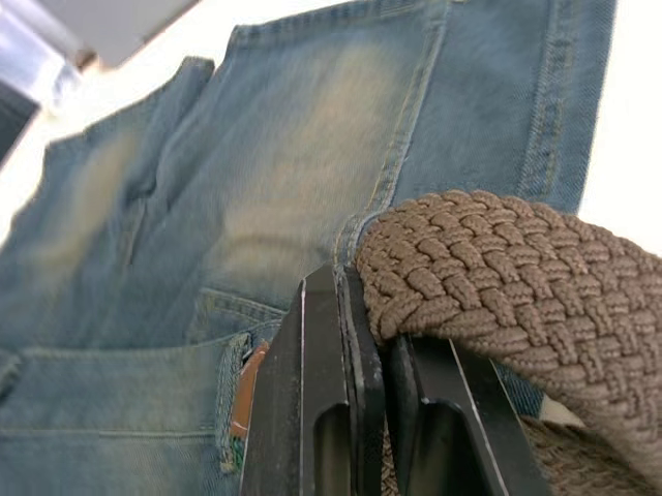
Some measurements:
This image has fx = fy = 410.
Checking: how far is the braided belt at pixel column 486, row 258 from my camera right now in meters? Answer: 0.063
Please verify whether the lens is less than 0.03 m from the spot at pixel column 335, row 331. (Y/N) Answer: N
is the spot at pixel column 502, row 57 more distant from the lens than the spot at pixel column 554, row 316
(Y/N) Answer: Y
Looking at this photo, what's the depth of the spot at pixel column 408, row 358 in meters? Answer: 0.062
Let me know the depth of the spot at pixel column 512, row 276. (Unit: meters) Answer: 0.061
